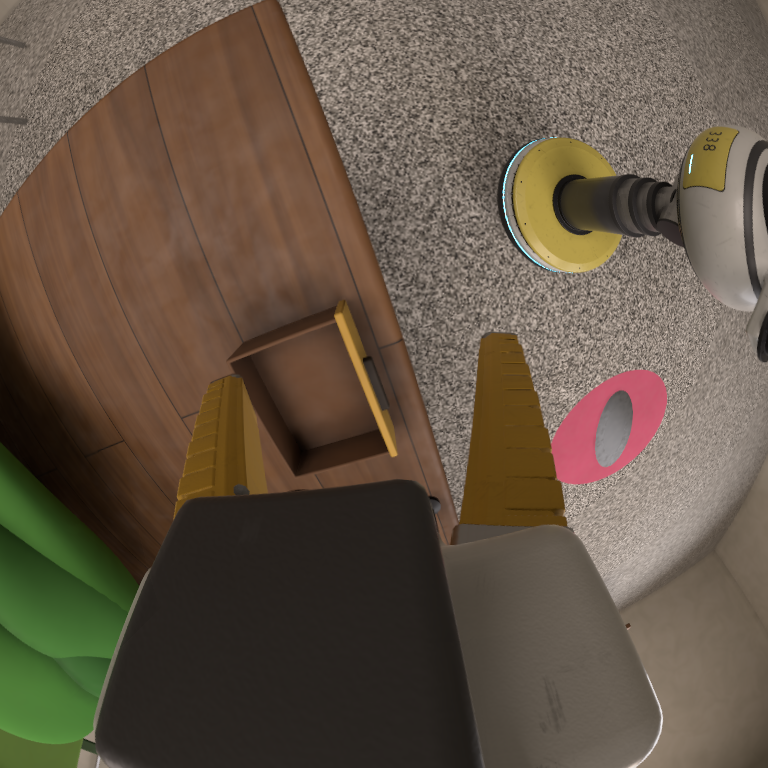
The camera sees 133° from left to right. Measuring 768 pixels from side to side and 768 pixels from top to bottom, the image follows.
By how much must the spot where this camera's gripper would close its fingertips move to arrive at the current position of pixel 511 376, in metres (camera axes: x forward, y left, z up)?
(-0.054, -0.058, -0.001)

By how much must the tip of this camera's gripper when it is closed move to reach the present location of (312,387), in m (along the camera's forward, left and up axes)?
(0.202, 0.070, -0.008)

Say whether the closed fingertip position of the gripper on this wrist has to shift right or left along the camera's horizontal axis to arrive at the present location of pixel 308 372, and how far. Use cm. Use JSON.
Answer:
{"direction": "left", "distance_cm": 7.3}

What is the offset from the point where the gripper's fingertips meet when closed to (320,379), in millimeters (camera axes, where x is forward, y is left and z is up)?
(199, 60, 1)

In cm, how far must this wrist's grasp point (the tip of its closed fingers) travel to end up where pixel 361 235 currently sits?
19.9

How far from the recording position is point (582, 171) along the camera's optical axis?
2.457ft

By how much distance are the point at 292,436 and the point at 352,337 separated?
168 mm

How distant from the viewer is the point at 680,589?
9.847 ft

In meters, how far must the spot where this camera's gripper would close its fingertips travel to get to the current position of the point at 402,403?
0.229

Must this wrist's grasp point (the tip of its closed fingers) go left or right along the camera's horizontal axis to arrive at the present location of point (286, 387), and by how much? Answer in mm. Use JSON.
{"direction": "left", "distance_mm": 101}

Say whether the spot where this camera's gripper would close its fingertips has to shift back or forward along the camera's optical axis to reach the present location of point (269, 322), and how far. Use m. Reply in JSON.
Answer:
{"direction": "forward", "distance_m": 0.171}

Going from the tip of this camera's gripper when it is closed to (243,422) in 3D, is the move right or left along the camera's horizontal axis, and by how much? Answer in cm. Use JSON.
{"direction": "left", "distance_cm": 4.3}

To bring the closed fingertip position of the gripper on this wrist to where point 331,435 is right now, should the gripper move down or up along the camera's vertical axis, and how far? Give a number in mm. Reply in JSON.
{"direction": "down", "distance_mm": 67}

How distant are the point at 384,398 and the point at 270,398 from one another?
136 mm

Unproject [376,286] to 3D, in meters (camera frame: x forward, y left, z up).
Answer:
(0.331, 0.008, 0.100)

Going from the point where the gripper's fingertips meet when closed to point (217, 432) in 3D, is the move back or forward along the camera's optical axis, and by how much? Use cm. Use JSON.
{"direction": "back", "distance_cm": 5.9}

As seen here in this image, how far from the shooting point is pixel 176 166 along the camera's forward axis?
251mm

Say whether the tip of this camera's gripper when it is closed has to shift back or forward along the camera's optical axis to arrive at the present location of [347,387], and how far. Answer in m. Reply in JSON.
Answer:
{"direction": "forward", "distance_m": 0.205}

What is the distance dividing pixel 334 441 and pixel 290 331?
0.530 ft

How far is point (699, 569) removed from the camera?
9.979 ft
